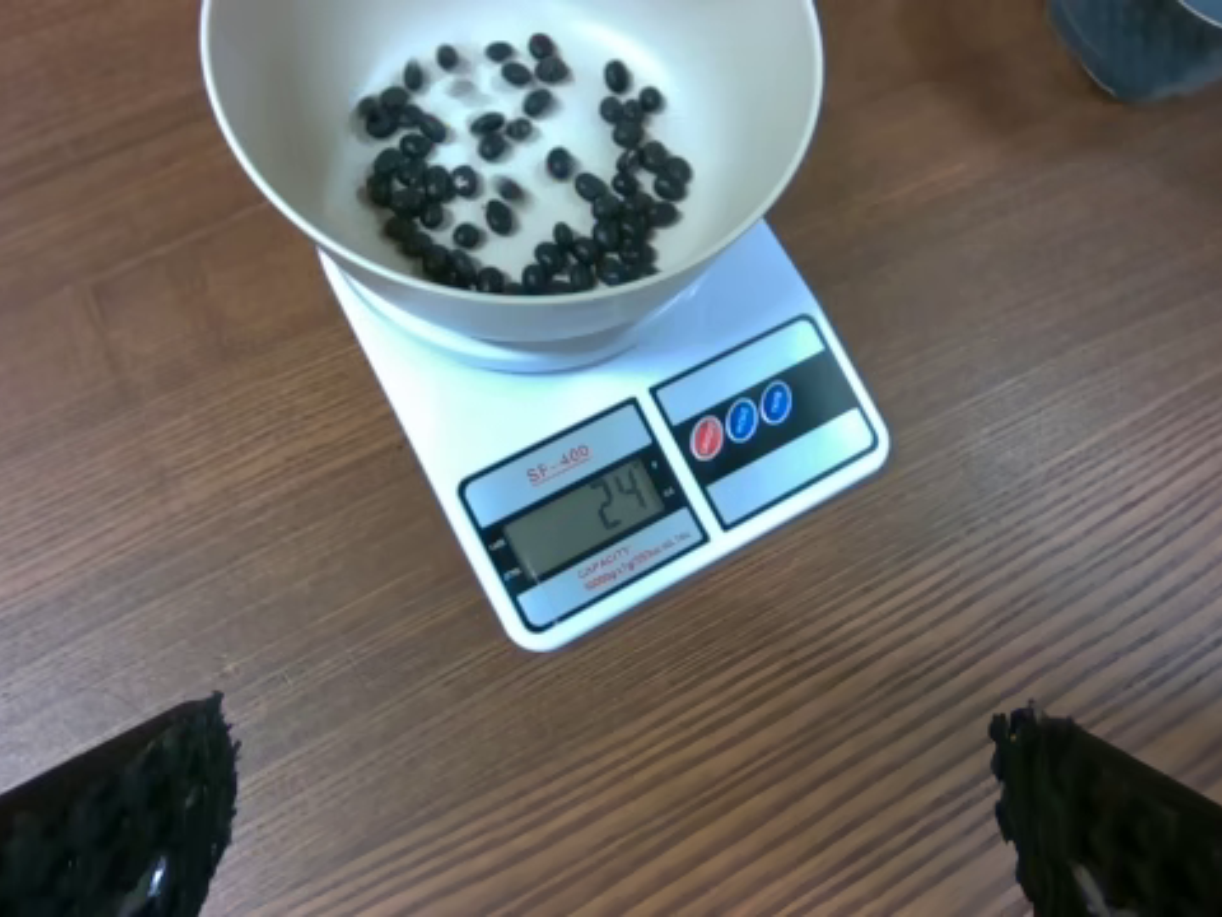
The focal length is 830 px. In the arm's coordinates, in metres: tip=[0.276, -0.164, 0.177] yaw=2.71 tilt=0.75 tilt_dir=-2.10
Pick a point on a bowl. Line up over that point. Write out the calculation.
Bowl: pixel (304, 54)
Where the gripper would land: (579, 724)
Gap right in the picture ≈ -0.091 m
Gap up in the picture ≈ 0.196 m
Picture right, in the arm's axes = (cos(yaw), sin(yaw)) = (cos(2.71), sin(2.71)) = (-0.908, 0.418)
Picture up, in the arm's axes = (-sin(yaw), cos(yaw)) = (-0.418, -0.908)
Move = gap right × picture right + gap up × picture up = -0.091 × (-0.908, 0.418) + 0.196 × (-0.418, -0.908) = (0.001, -0.216) m
New position = tip + move = (0.276, -0.164) + (0.001, -0.216) = (0.277, -0.380) m
Distance to move = √(0.001² + (-0.216)²) = 0.216 m
Lined up before moving (within 0.02 m)? 0.216 ≥ 0.02, so no
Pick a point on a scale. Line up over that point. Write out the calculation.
Scale: pixel (625, 447)
Where the gripper would land: (579, 724)
Gap right in the picture ≈ 0.012 m
Gap up in the picture ≈ 0.090 m
Picture right, in the arm's axes = (cos(yaw), sin(yaw)) = (cos(2.71), sin(2.71)) = (-0.908, 0.418)
Picture up, in the arm's axes = (-sin(yaw), cos(yaw)) = (-0.418, -0.908)
Move = gap right × picture right + gap up × picture up = 0.012 × (-0.908, 0.418) + 0.090 × (-0.418, -0.908) = (-0.049, -0.077) m
New position = tip + move = (0.276, -0.164) + (-0.049, -0.077) = (0.227, -0.241) m
Distance to move = √((-0.049)² + (-0.077)²) = 0.091 m
Lined up before moving (within 0.02 m)? 0.091 ≥ 0.02, so no
